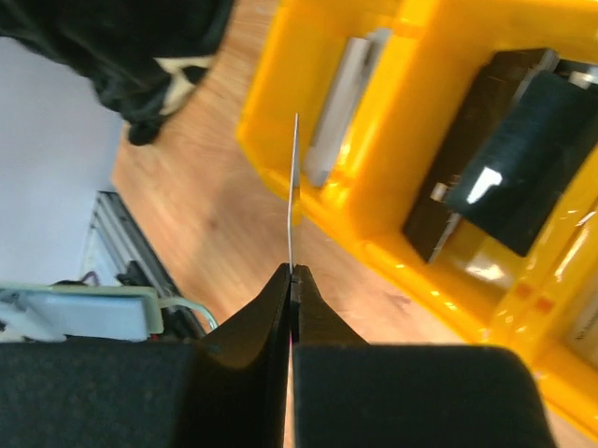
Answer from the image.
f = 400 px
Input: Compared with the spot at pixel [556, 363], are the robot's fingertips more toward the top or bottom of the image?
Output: top
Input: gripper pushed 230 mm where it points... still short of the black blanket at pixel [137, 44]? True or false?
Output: true
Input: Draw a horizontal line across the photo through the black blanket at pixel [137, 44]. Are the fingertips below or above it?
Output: below
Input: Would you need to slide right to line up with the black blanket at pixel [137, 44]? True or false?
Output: false
